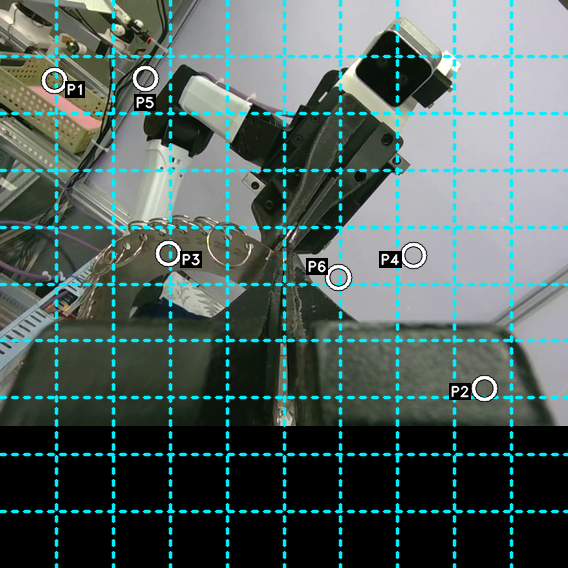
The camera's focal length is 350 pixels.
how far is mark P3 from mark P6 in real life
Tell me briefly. About 0.742 m, straight-line.
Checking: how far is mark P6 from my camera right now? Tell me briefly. Maybe 0.874 m.
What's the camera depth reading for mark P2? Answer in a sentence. It's roughly 0.030 m from the lens.
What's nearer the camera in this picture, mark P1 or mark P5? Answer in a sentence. Mark P5 is nearer the lens.
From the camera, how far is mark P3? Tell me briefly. Roughly 0.167 m.
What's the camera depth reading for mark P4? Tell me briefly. About 0.838 m.
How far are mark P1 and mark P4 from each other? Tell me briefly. approx 1.115 m
